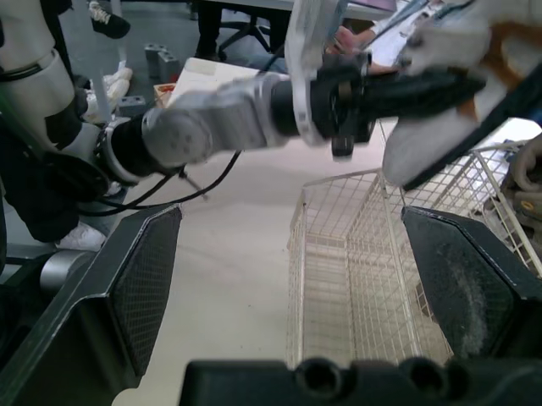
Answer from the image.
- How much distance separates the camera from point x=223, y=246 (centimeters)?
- 36.2 centimeters
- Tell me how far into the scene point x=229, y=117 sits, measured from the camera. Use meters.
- 0.261 meters
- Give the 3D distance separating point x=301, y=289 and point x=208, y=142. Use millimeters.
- 143 millimeters
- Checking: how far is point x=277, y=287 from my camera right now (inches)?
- 13.3 inches
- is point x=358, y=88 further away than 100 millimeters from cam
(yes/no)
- Yes
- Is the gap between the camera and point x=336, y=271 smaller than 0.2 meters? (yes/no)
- No
